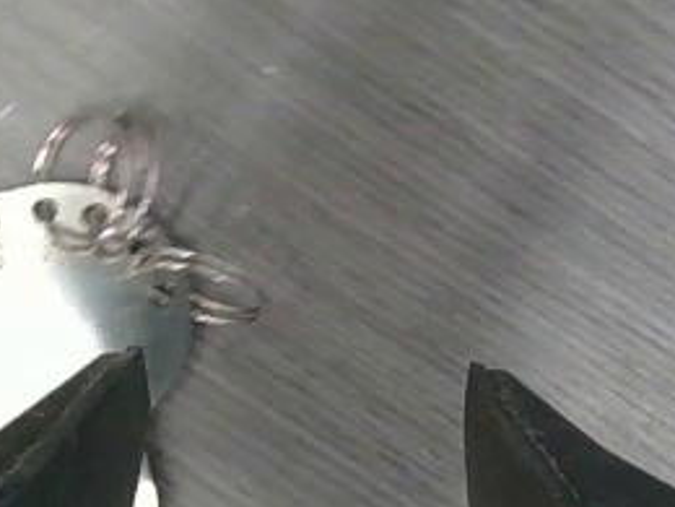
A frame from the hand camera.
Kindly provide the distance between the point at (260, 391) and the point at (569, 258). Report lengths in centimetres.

Around 5.8 centimeters, point to point.

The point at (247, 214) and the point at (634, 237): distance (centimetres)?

Straight line: 6.5 centimeters.

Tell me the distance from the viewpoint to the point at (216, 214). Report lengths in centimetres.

17.3 centimeters, roughly.

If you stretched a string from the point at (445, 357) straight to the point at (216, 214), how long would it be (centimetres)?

Estimated: 4.6 centimeters.

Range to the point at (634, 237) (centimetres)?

Looks like 17.2 centimeters.

